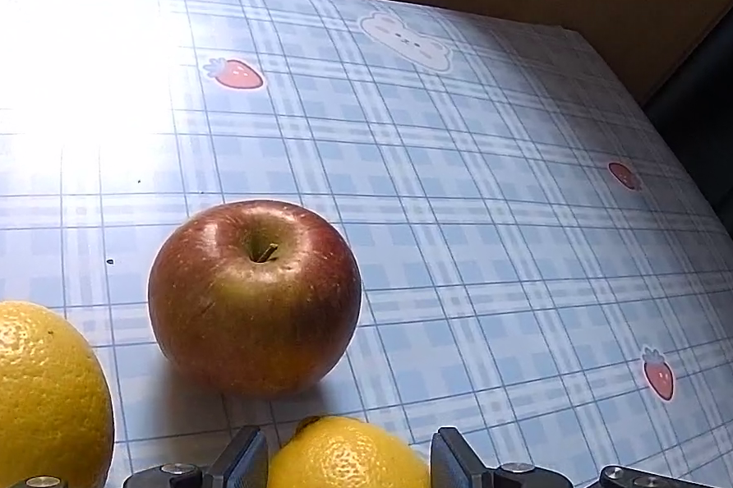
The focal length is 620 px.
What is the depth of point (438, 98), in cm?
36.6
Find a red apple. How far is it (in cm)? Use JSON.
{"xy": [256, 286], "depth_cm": 16.5}
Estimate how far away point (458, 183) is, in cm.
32.5
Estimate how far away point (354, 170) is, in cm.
29.7
